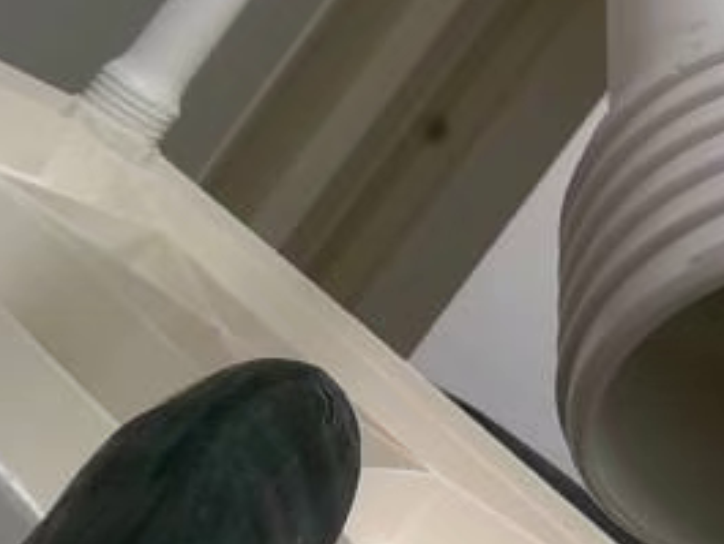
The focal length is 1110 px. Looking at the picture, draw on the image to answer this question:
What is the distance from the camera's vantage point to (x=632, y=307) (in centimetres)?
8.3

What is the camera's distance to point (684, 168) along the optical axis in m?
0.09

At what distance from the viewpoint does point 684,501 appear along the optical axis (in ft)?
0.33

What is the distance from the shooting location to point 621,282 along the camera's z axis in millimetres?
86

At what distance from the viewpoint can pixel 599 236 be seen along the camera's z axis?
9.1 centimetres

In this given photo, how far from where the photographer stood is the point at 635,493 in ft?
0.32

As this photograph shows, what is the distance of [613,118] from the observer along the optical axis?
0.10 meters

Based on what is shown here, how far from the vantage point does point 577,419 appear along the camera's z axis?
3.58 inches
